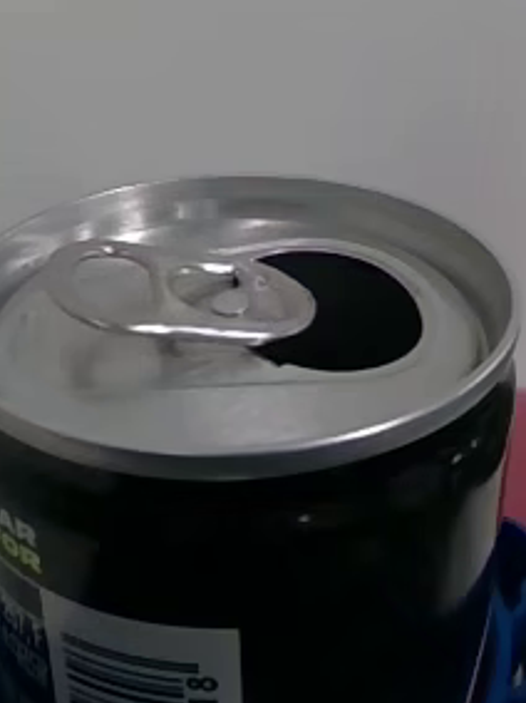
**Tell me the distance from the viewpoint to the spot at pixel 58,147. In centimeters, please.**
roughly 28.2 cm

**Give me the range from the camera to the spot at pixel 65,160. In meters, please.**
roughly 0.286 m

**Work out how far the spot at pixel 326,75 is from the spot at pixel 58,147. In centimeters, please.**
roughly 10.3 cm

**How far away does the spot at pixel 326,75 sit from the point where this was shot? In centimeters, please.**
roughly 33.1 cm

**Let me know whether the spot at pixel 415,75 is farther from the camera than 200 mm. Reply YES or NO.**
YES

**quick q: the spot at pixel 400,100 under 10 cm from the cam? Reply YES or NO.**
NO

